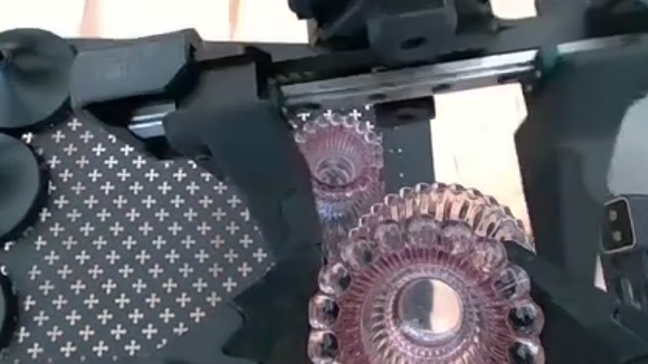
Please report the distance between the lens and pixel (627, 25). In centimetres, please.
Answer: About 12.1 cm.
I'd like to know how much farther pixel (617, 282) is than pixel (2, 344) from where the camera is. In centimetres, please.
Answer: About 15.4 cm.
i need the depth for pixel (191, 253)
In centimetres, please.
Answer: About 28.6 cm.
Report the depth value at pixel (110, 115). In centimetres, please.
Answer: About 13.0 cm.
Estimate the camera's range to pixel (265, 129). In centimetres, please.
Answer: About 12.6 cm.
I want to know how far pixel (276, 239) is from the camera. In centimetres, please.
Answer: About 13.8 cm.
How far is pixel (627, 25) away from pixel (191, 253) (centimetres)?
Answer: About 23.7 cm.
